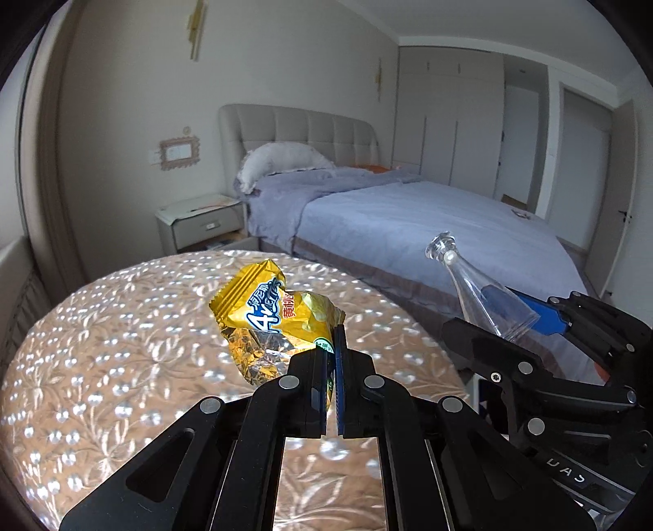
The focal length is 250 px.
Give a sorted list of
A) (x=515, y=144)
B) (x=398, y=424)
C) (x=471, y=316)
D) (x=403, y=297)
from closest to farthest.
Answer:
(x=398, y=424) < (x=471, y=316) < (x=403, y=297) < (x=515, y=144)

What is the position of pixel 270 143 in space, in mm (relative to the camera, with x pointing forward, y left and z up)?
(1468, 376, 854)

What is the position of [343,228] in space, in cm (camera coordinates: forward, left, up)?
(102.5, -6.5, 18.9)

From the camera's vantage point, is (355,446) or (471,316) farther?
(355,446)

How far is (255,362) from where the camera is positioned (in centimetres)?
10.8

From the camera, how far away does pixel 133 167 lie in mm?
1015

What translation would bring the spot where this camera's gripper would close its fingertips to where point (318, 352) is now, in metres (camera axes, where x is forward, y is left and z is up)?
(-0.033, 0.003, 0.003)

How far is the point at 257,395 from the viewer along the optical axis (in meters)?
0.072

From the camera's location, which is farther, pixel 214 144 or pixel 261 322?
pixel 214 144

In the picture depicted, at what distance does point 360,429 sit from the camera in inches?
2.63

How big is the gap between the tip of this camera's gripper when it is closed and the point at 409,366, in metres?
0.205

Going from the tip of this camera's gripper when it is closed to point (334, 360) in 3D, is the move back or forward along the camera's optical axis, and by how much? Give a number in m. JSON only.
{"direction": "back", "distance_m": 0.030}

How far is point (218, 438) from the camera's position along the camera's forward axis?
5.7 cm

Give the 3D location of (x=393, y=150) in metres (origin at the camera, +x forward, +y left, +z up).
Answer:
(3.138, -0.910, 1.719)

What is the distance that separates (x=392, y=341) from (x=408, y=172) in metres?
2.353

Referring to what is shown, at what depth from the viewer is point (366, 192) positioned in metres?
1.323

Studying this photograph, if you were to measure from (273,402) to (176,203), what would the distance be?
1.620 m

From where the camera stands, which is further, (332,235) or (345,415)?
(332,235)

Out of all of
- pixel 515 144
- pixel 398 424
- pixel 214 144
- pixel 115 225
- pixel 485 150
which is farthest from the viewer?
pixel 515 144

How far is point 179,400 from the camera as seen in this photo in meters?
0.217

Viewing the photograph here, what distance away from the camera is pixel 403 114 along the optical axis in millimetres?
2821

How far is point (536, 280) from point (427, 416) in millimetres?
846

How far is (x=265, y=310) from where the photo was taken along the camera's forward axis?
0.106m

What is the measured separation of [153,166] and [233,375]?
1.461 metres

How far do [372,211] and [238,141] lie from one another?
101.1 centimetres

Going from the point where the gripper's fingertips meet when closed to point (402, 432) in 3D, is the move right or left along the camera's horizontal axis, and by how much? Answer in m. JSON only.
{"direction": "right", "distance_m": 0.020}

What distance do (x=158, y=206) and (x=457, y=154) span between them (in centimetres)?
318.4
